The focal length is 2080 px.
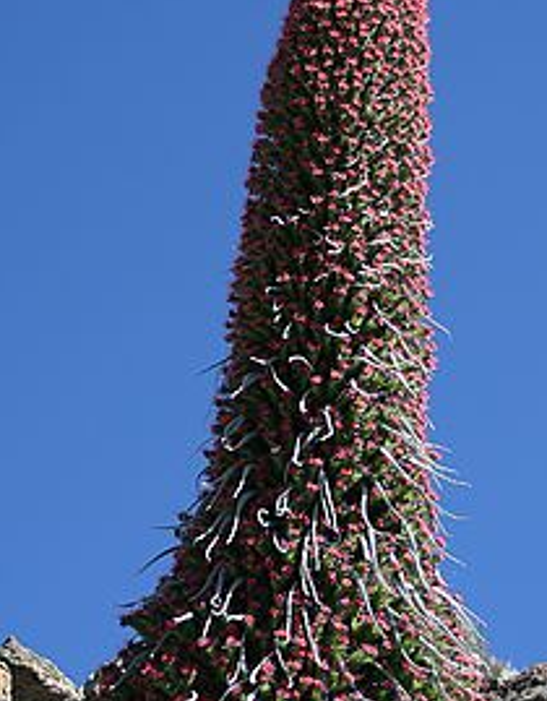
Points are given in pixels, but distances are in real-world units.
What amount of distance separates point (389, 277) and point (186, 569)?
48.7 inches

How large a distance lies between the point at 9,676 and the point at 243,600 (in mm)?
2248

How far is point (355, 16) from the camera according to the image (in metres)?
7.46

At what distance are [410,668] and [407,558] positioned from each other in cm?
40

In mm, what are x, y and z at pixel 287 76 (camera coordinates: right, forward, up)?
(52, 7441, 978)

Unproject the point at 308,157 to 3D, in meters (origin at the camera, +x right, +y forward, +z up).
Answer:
(0.12, 7.33, 0.68)

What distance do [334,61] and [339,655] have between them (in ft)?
7.11

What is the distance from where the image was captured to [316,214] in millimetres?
7230

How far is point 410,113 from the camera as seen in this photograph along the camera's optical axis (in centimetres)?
750

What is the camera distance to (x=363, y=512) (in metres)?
6.93

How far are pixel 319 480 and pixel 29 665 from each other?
2.33m

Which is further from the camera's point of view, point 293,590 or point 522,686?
point 522,686

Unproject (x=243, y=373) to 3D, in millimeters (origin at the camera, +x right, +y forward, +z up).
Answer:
(-103, 7196, -81)

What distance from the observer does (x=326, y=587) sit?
6817 millimetres

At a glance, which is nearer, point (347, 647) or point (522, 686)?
point (347, 647)

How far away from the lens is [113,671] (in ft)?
22.8

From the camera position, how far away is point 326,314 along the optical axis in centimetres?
716

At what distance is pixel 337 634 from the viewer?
21.9 feet

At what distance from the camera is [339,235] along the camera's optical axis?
721 centimetres

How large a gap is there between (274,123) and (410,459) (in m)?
1.31
